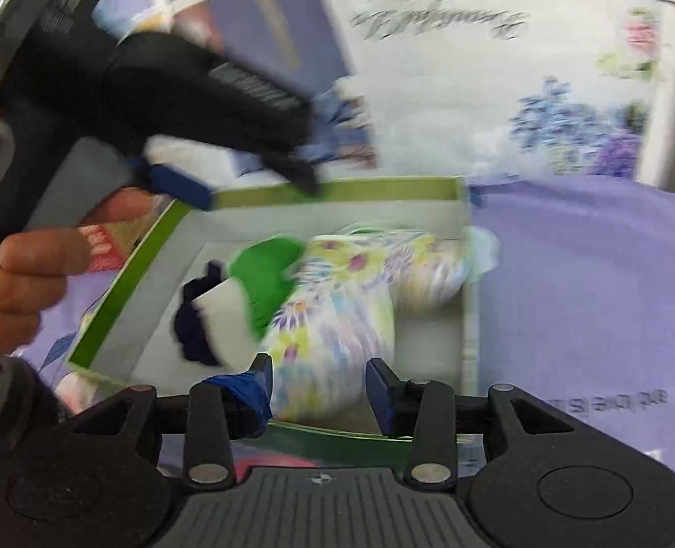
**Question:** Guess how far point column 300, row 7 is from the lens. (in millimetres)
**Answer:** 259 millimetres.

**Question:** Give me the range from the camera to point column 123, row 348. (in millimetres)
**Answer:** 296 millimetres.

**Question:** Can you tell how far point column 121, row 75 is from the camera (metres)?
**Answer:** 0.101 metres.

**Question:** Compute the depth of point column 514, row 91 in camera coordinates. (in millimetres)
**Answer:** 294 millimetres.

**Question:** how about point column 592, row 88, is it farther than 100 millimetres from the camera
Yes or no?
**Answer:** Yes.

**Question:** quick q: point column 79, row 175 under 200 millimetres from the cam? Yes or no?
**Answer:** Yes.

